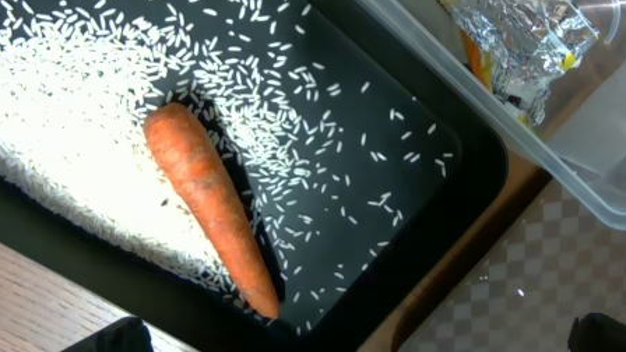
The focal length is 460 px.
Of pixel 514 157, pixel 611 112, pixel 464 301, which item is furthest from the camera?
pixel 464 301

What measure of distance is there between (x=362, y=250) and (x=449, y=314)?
79mm

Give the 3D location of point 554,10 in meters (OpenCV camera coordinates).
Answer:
(0.117, -0.080, 0.208)

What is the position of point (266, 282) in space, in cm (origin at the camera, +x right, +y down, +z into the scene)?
(-2.6, 6.1, 26.4)

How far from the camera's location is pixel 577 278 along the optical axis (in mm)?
294

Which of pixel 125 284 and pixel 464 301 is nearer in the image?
pixel 125 284

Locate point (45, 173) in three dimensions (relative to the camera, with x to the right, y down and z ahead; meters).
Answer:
(-0.140, -0.001, 0.253)

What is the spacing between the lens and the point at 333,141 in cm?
25.7

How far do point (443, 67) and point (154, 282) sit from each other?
0.658 feet

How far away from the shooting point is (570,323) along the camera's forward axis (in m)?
0.304

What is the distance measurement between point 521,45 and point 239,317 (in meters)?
0.222

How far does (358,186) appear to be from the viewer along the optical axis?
0.873 feet

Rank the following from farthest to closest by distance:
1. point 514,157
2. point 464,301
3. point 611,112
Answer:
point 464,301 → point 514,157 → point 611,112

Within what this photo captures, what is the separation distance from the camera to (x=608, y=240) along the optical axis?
287 millimetres

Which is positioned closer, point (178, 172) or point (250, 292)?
point (178, 172)

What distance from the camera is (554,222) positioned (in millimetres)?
281

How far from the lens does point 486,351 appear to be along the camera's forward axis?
306mm

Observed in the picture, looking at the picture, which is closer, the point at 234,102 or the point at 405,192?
the point at 234,102

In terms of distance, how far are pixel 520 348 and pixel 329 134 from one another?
207 millimetres

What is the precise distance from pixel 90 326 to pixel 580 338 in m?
0.282

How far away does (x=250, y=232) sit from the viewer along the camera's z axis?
25.6 cm

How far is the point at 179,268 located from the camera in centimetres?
27.2
